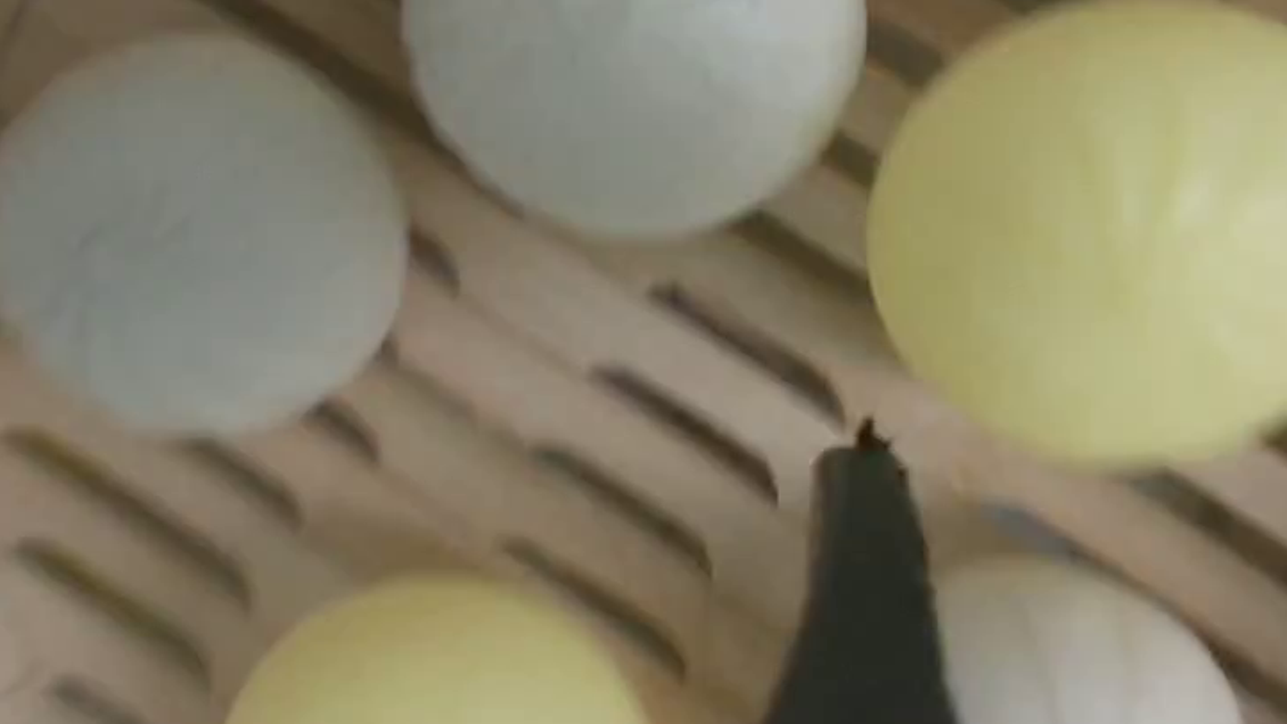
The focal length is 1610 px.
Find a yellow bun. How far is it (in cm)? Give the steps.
Location: (437, 689)
Opposite edges: (245, 685), (628, 685)
Size in the image = 628 − 245 = 383 px
Real size ≈ 4.8 cm
Depth = focal length × real size ÷ size in the image = 1610 × 4.8 ÷ 383 = 20.2 cm
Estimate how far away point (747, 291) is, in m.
0.208
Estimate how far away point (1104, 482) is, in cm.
20.4
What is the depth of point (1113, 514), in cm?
20.4
